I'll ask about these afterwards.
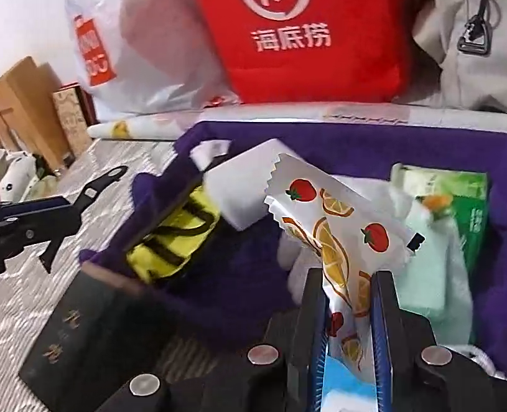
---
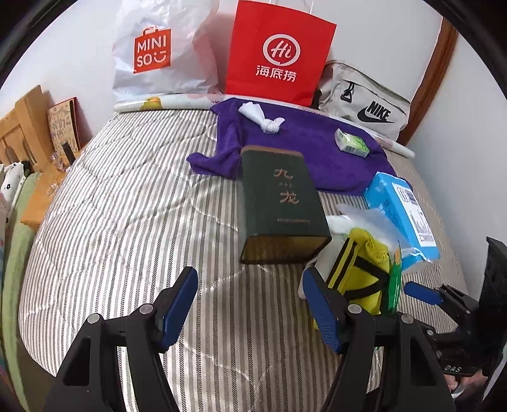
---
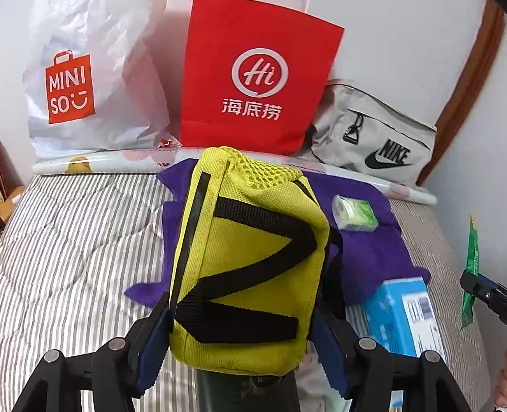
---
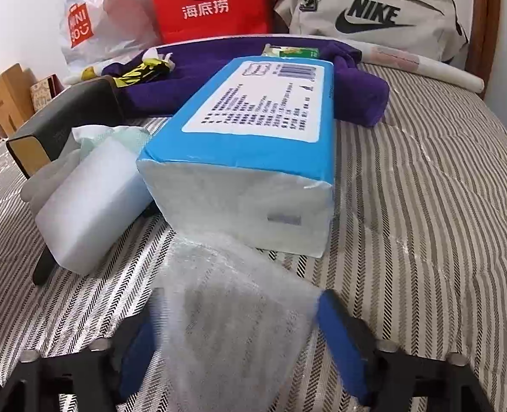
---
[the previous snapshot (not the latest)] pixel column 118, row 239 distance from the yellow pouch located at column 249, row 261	24.2 cm.
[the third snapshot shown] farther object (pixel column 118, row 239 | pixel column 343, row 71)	Pixel column 343, row 71.
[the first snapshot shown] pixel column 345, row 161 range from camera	34.2 cm.
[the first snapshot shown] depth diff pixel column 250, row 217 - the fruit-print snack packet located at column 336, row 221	17.8 cm.
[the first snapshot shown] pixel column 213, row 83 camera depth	50.6 cm.
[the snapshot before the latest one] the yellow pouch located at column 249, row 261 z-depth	8.9 cm.
